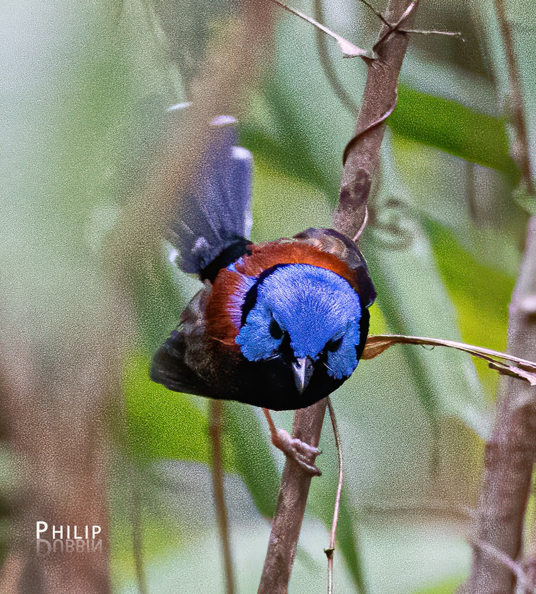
> Find the distance between the bird seen at (259, 300) and the camera. Say it as you would aloud.
Eighteen centimetres.
> gripper aperture needed for the bird seen at (259, 300)? Say it as you would aloud.
Four centimetres.
